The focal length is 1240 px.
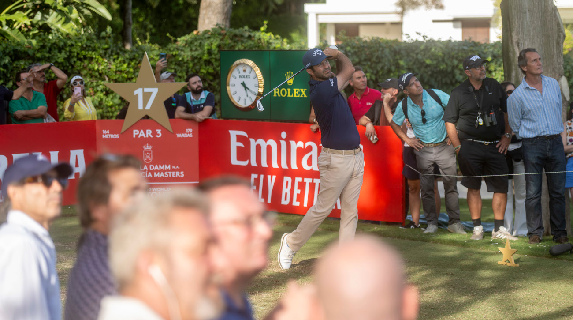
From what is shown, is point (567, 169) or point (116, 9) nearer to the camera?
point (567, 169)

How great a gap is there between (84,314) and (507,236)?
10.7m

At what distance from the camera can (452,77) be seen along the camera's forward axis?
960 inches

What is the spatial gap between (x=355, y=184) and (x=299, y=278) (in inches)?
48.8

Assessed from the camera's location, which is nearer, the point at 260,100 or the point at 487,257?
the point at 487,257

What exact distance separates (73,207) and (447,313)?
10631 millimetres

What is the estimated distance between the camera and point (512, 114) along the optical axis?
1423cm

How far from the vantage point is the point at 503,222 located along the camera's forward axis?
1503 cm

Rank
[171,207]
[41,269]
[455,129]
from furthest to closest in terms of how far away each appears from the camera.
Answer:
1. [455,129]
2. [41,269]
3. [171,207]

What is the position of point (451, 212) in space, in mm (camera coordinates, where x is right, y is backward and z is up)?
(2114, -15930, -668)

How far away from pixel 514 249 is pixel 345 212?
2084 mm

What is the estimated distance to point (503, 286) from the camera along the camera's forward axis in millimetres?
11164

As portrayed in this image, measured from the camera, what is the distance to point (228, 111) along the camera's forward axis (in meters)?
21.7

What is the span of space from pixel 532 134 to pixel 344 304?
11.7 metres

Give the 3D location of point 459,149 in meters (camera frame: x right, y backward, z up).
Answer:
(2.13, -15.33, 0.13)

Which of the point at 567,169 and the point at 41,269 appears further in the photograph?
the point at 567,169

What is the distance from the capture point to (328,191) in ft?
40.9

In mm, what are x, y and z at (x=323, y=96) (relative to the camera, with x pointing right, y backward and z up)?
(358, -12070, 622)

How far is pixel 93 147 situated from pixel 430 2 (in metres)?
9.94

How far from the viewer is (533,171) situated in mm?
14156

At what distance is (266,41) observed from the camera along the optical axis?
85.7ft

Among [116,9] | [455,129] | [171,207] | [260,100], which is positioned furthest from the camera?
[116,9]

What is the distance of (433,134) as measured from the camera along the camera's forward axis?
15.7m
